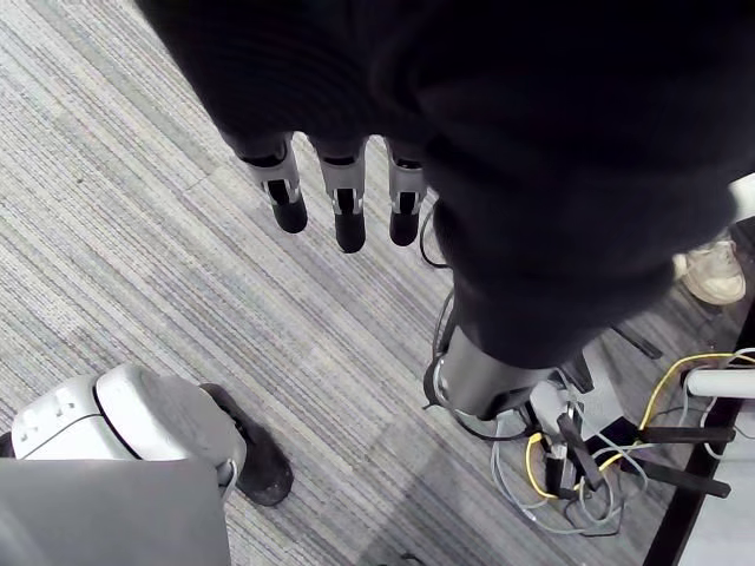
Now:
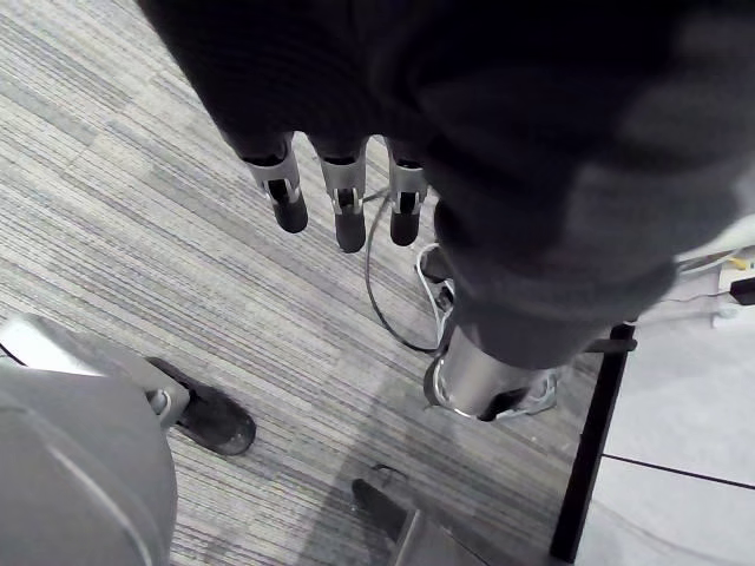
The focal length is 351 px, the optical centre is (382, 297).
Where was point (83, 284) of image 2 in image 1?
[172, 301]
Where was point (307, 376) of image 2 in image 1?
[354, 437]
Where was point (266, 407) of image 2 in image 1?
[307, 460]
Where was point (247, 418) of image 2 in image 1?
[287, 467]
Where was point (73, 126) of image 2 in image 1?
[199, 155]
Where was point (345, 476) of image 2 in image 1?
[370, 558]
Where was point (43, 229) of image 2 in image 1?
[150, 243]
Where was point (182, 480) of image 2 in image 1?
hidden
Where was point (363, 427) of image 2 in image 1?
[400, 507]
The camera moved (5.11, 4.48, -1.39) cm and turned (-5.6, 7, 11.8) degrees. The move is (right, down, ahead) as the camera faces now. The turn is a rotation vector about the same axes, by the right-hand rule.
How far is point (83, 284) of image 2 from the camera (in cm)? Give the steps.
In image 1: (172, 301)
Lens distortion: small
Corrected for the turn = (172, 301) rotated by (5.6, -7, -11.8) degrees = (112, 317)
Shift in y = 317 - 284 = 33 px
Pixels from centre = 317 - 297 = 20 px
Depth = (focal length * move down - pixels from centre * move ahead) / shift = (351 * 4.48 - 20 * (-1.39)) / 33 = (1572.48 - (-27.8)) / 33 = 1600.28 / 33 = 48.5 cm
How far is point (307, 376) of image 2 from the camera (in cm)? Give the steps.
In image 1: (354, 437)
Lens distortion: small
Corrected for the turn = (354, 437) rotated by (5.6, -7, -11.8) degrees = (338, 407)
Shift in x = 338 - 307 = 31 px
Pixels from centre = 338 - 382 = -44 px
Depth = (focal length * move right - pixels from centre * move ahead) / shift = (351 * 5.11 - (-44) * (-1.39)) / 31 = (1793.61 - 61.16) / 31 = 1732.45 / 31 = 55.9 cm
